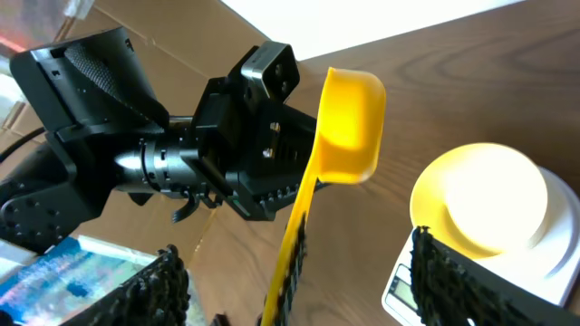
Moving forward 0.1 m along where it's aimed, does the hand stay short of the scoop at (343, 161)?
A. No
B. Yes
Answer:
A
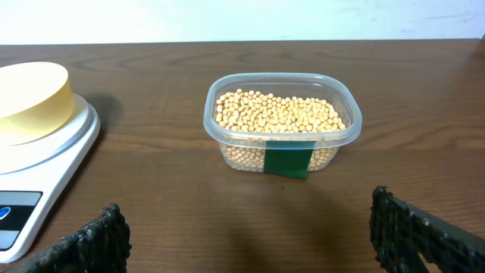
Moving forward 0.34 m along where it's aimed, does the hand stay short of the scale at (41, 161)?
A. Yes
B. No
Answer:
B
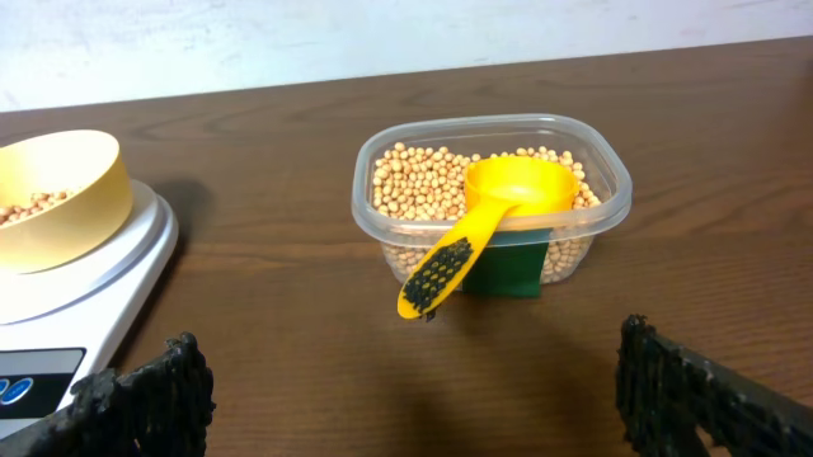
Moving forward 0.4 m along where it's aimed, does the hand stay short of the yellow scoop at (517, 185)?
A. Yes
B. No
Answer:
B
